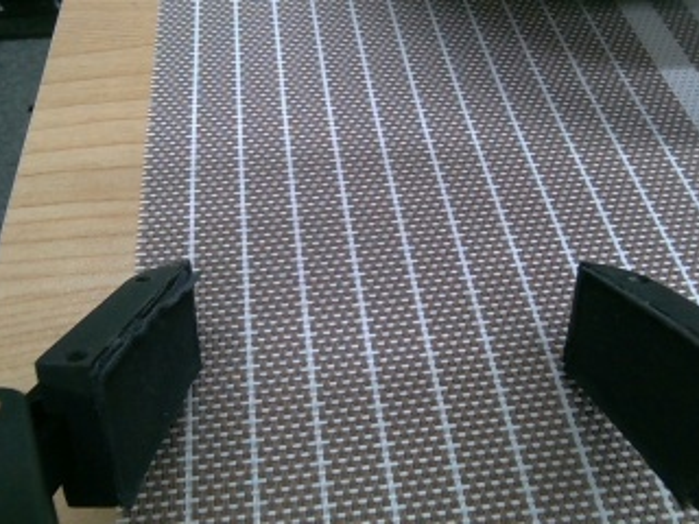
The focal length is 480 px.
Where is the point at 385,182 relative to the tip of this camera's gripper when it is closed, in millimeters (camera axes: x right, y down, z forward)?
(2, -28, 9)

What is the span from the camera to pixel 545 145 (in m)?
0.13

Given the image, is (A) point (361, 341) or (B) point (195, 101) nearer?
(A) point (361, 341)

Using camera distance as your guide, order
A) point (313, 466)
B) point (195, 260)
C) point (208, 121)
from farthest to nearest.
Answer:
point (208, 121) > point (195, 260) > point (313, 466)

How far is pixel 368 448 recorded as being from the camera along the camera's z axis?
0.09 m

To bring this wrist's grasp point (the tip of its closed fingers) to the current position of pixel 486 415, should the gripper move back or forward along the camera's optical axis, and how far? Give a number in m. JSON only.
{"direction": "back", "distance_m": 0.018}

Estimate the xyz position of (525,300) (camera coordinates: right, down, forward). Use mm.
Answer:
(40, 9, 108)

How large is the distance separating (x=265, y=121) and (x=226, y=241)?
4.0 centimetres

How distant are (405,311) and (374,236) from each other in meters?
0.02

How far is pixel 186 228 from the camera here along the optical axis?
0.379 ft

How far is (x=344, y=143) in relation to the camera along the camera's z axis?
0.13 m

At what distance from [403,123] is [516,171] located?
3.3cm

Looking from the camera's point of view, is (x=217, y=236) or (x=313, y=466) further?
(x=217, y=236)

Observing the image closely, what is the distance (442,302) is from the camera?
0.352 feet

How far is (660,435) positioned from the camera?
6.9 cm

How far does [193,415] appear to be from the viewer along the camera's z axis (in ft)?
0.31

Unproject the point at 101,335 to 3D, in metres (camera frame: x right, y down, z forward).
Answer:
(-0.035, 0.010, 0.066)

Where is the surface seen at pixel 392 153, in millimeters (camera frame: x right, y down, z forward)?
(11, -29, 127)

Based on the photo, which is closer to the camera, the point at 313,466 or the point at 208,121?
the point at 313,466

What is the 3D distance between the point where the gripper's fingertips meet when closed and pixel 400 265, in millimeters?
8

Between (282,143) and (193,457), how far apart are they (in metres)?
0.08

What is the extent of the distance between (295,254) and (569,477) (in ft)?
0.24

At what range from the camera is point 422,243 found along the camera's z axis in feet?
0.38

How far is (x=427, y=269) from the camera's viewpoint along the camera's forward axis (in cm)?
11.1

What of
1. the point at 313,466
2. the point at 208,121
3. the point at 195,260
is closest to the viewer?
the point at 313,466

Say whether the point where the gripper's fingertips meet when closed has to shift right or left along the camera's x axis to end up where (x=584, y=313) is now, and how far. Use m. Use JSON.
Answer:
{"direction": "right", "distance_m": 0.034}

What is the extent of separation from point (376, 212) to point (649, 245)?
6.6cm
